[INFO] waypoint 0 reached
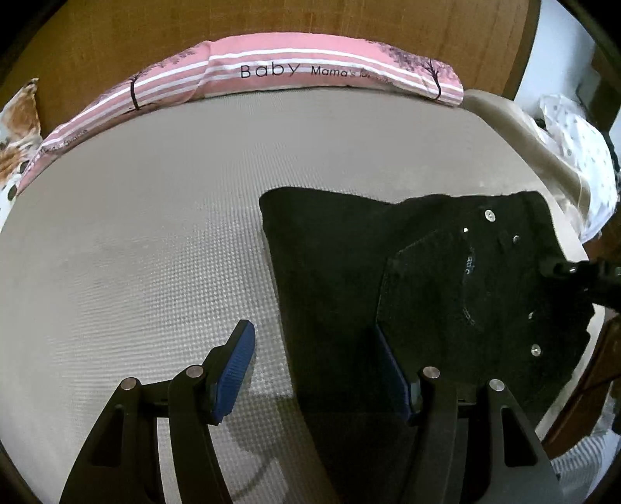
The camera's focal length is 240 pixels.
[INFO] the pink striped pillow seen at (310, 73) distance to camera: 31.3 centimetres
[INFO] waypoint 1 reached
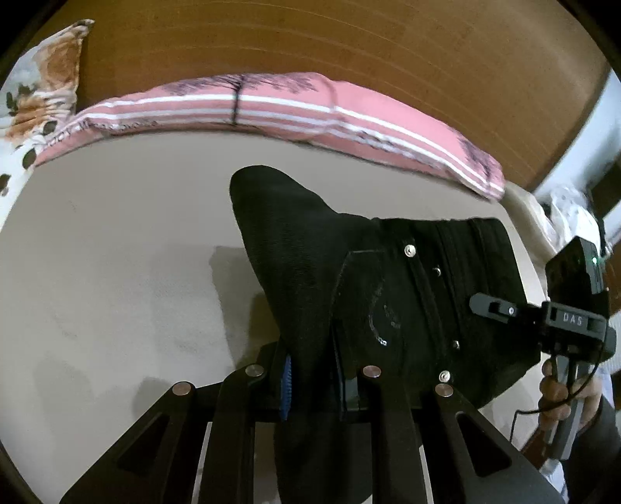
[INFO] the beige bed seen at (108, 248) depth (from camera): 18.0 centimetres
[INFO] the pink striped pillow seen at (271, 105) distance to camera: 28.5 centimetres
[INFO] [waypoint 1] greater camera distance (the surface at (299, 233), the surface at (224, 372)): the surface at (224, 372)
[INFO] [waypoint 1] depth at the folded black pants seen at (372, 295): 14.4 centimetres
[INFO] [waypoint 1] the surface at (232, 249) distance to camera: 22.5 centimetres
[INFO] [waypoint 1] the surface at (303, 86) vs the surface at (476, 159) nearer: the surface at (303, 86)
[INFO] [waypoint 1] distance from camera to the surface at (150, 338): 16.0 centimetres
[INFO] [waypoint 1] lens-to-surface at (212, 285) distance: 20.1 centimetres
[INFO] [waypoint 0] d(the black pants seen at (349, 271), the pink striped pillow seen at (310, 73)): 37.2 centimetres
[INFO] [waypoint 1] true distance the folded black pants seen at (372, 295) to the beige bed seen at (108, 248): 25.2 centimetres
